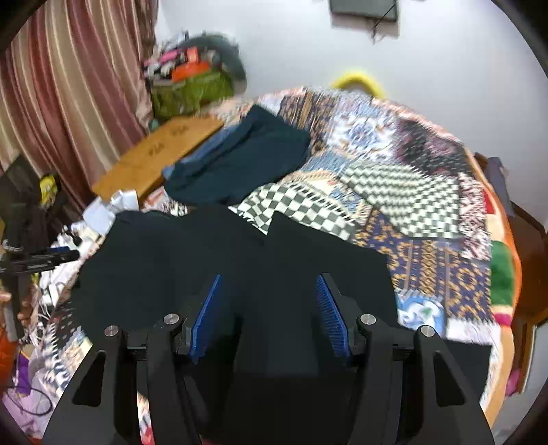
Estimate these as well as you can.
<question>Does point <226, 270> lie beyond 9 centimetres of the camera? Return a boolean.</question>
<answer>true</answer>
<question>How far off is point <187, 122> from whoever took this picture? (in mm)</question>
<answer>782</answer>
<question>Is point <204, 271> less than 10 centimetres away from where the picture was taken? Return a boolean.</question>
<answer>false</answer>
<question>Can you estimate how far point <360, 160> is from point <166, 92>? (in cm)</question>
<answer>153.0</answer>
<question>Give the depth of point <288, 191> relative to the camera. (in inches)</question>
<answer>12.7</answer>
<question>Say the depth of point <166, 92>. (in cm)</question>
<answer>123.1</answer>
